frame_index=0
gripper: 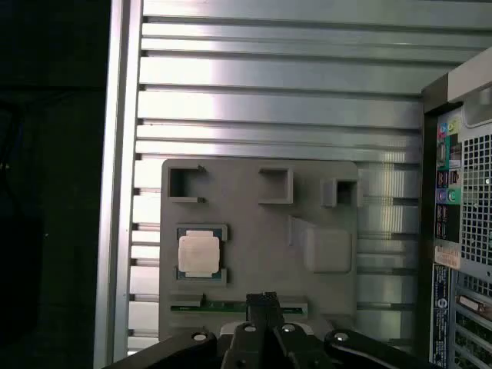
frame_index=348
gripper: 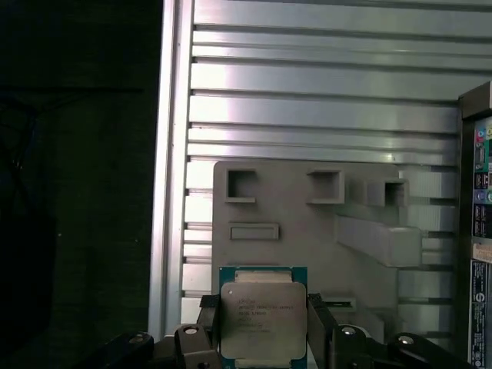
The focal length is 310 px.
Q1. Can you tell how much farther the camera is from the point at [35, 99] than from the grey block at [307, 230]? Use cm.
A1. 83.6 cm

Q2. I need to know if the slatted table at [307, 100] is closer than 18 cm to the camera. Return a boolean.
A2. false

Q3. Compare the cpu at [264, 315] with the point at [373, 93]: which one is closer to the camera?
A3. the cpu at [264, 315]

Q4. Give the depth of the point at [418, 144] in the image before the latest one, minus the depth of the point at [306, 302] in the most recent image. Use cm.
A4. 19.4 cm

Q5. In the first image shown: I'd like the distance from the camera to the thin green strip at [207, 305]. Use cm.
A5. 32.7 cm

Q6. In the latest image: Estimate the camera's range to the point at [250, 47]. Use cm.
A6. 36.8 cm

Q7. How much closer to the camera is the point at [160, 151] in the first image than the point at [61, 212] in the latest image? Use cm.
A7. 84.7 cm

